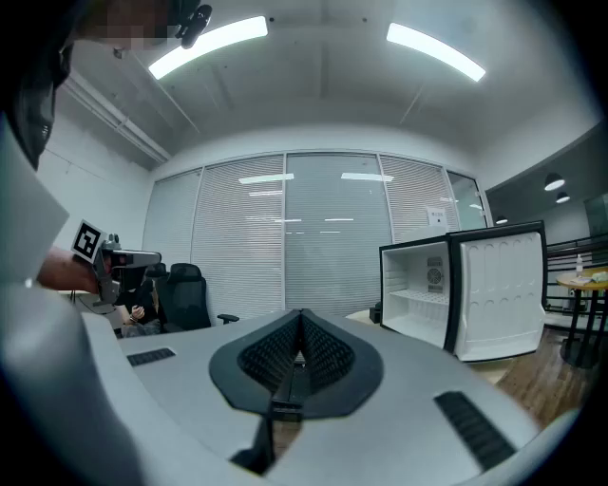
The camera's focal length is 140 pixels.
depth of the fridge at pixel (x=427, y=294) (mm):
579
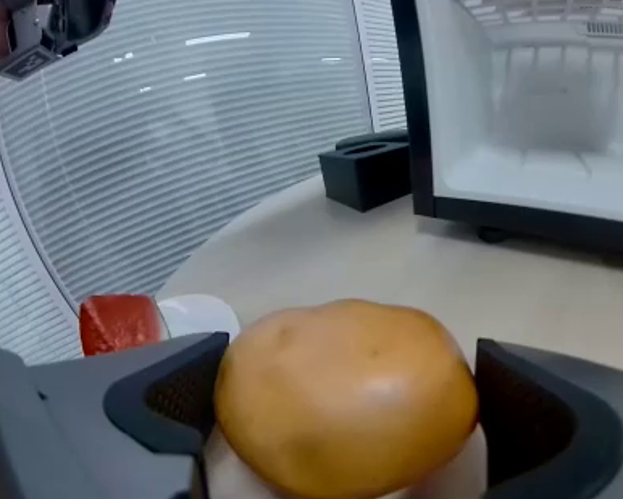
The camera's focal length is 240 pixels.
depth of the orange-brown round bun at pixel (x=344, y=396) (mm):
68
